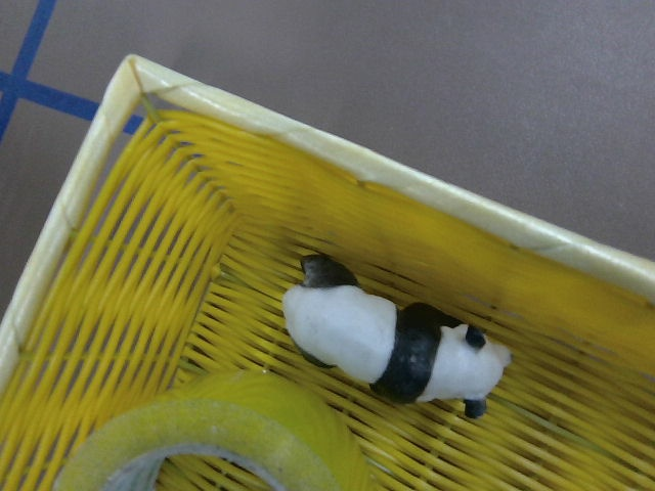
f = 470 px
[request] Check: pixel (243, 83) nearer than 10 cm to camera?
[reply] No
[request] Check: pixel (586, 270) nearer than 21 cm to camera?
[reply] Yes
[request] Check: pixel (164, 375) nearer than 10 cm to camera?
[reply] No
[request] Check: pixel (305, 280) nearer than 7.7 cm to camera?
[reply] No
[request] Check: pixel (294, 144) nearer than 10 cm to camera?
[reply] No
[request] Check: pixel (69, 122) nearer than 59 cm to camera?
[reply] Yes
